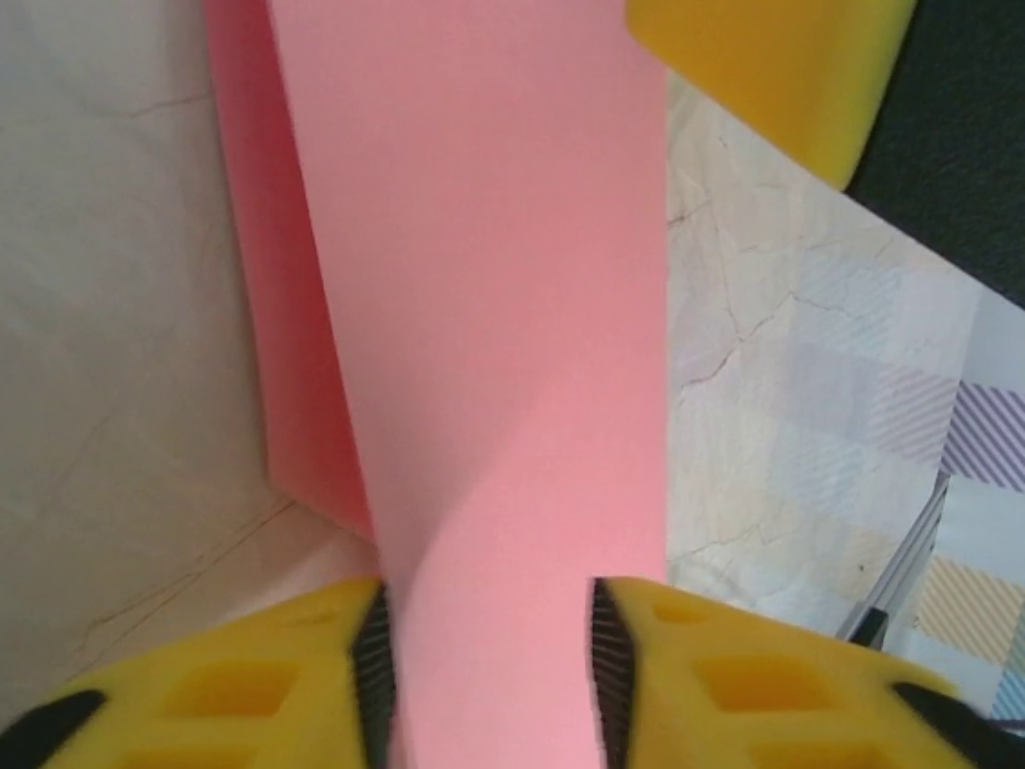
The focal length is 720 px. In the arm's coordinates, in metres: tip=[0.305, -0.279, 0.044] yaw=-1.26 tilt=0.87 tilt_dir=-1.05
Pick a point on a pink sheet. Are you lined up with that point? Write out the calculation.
Pink sheet: pixel (480, 269)
Where the gripper would land, going straight down: (381, 550)
Gap right in the picture: about 0.021 m
Gap up in the picture: about 0.039 m
Picture right, in the arm's axes = (cos(yaw), sin(yaw)) = (cos(-1.26), sin(-1.26)) = (0.306, -0.952)
Picture up, in the arm's axes = (-sin(yaw), cos(yaw)) = (0.952, 0.306)
Move = gap right * picture right + gap up * picture up = 0.021 * (0.306, -0.952) + 0.039 * (0.952, 0.306) = (0.044, -0.008) m
Target = tip + move = (0.305, -0.279) + (0.044, -0.008) = (0.349, -0.287) m
Distance to move = sqrt(0.044^2 + (-0.008)^2) = 0.045 m
Lined up (within 0.02 m)? 0.045 >= 0.02, so no
